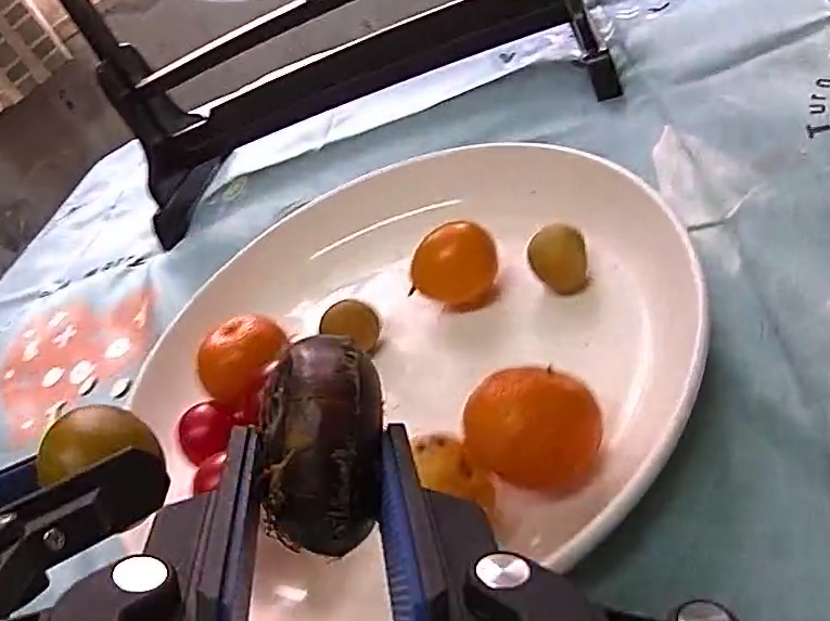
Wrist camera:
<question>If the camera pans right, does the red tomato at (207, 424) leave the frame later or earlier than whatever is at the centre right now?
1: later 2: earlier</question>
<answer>2: earlier</answer>
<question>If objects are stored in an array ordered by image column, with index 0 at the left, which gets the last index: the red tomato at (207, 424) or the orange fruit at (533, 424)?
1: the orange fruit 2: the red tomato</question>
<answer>1: the orange fruit</answer>
